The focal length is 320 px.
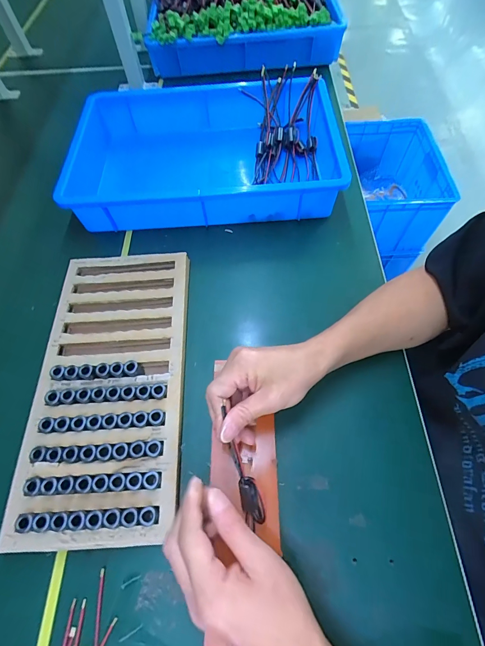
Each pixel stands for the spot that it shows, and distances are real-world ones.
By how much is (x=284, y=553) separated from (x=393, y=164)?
1285 mm

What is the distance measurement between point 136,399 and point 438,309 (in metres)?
0.360

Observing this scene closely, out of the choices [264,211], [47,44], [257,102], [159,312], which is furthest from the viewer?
[47,44]

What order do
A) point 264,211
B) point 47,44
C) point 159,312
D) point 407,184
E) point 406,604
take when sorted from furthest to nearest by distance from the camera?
point 407,184 > point 47,44 > point 264,211 > point 159,312 > point 406,604

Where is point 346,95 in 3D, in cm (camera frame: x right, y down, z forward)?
(53.3, -116.6, 165.2)

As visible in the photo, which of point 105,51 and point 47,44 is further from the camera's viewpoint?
point 47,44

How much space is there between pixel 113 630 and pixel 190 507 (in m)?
0.156

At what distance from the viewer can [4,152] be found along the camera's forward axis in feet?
2.230

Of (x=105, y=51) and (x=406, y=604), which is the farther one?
(x=105, y=51)

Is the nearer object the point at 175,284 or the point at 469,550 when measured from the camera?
the point at 469,550

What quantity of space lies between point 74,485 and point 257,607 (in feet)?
0.697

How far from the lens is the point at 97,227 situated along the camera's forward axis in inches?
20.04

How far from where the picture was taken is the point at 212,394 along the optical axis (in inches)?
12.45

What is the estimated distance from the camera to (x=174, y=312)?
431 millimetres

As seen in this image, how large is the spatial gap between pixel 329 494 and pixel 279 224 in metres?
0.391

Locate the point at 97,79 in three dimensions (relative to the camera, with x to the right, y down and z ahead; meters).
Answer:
(-0.311, -0.523, 0.693)

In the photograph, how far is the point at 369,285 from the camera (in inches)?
19.37

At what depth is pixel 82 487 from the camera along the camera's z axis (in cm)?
33.2

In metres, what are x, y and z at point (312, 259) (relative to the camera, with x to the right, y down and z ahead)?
(0.110, -0.100, 0.506)

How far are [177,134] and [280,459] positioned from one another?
59.3cm

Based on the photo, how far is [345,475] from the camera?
13.97 inches

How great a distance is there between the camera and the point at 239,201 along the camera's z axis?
47.4 centimetres

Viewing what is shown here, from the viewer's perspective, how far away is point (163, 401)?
1.239 ft
